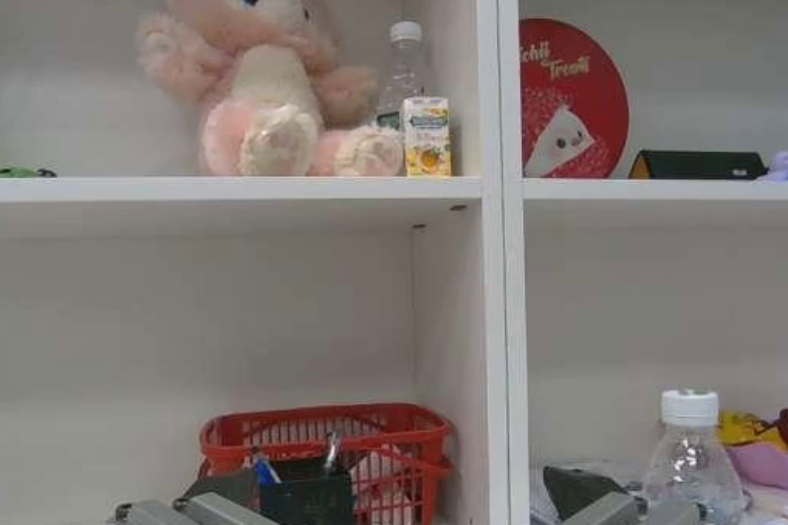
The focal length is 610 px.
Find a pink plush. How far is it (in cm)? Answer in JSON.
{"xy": [243, 47], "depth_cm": 57.6}
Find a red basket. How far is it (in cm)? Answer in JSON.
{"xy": [395, 459], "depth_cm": 56.0}
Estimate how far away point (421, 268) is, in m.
0.69
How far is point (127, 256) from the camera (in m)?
0.67
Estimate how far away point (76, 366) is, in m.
0.67
